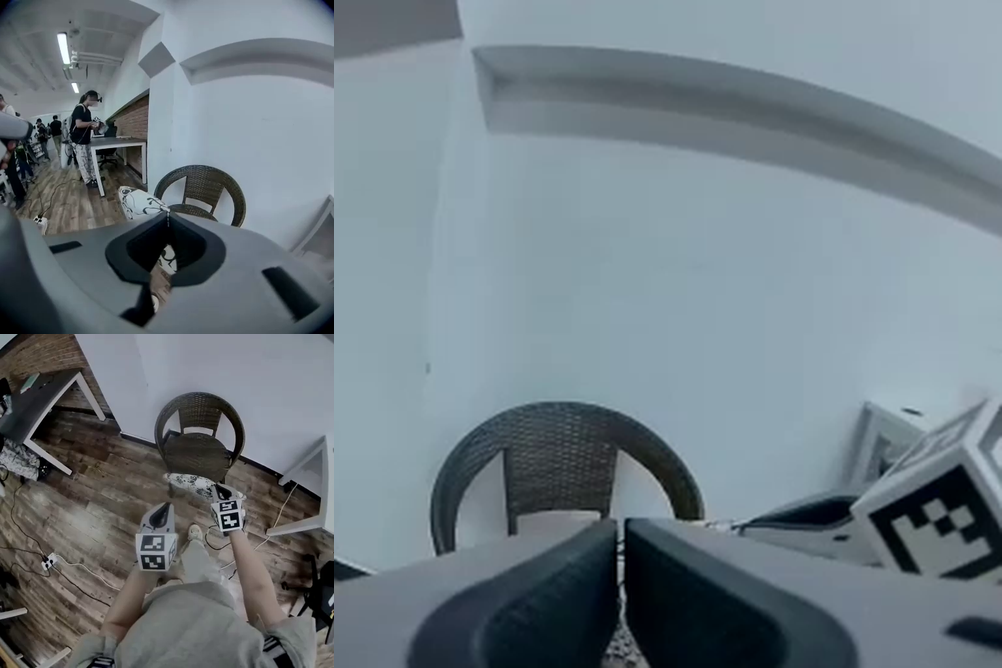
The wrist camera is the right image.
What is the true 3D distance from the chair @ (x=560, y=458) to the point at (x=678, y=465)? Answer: I'd say 28.0 centimetres.
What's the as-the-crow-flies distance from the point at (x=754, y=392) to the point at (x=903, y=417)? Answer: Just about 40.4 centimetres.
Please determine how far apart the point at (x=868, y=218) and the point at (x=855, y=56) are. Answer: Around 41.4 centimetres.
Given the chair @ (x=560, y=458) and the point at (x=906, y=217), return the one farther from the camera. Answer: Farther: the point at (x=906, y=217)
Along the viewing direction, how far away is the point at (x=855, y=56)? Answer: About 71.1 centimetres from the camera.
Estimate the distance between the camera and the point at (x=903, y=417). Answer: 88.3 centimetres, roughly.
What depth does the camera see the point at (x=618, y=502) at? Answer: Maybe 91.9 centimetres.
